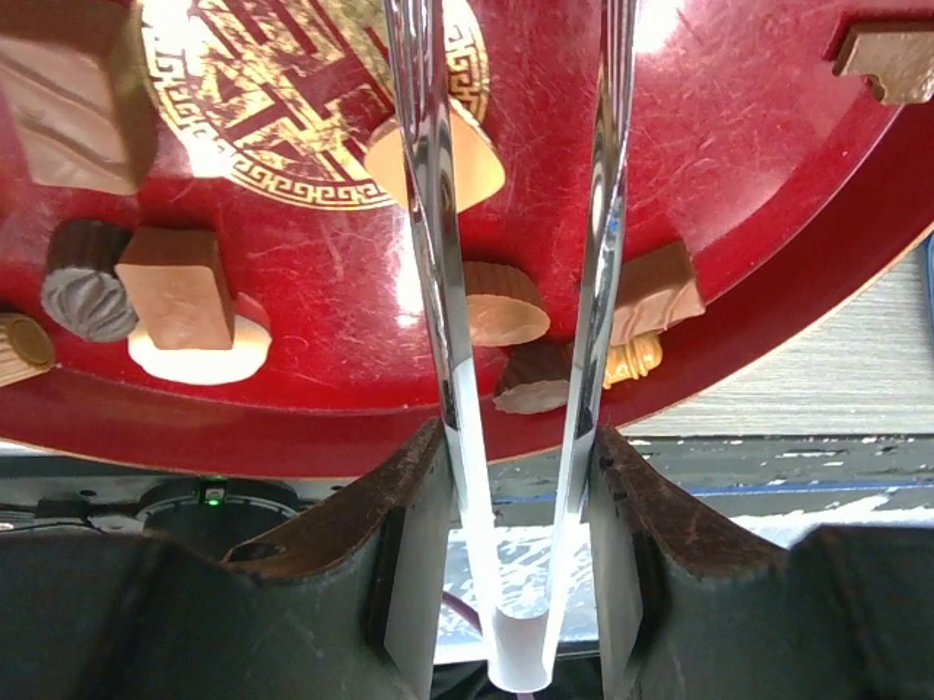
In the pointing direction, the distance still to close between the jaws and the red plate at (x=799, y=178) is 6.7cm.
To line up with the red plate, the gripper must shift right.
With the gripper as reference, the tan chocolate at (x=168, y=269) sits to the left.
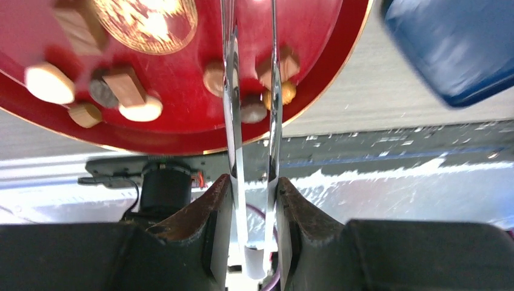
In the pointing direction, the distance still to close between the jaws and the round tan chocolate at (x=213, y=73) is 10.0cm.
To line up with the round tan chocolate at (x=213, y=73), the gripper must shift left.
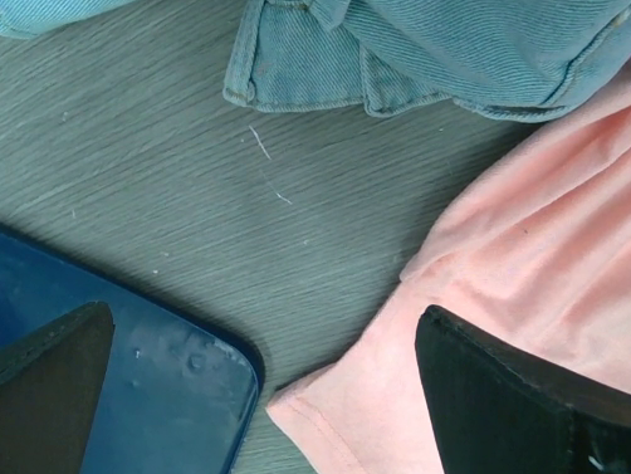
In the pointing direction, the distance still to close between the jaws and the denim cloth at (x=474, y=5) is 5.9cm.
To line up with the blue tray at (x=181, y=385), the gripper must shift left.
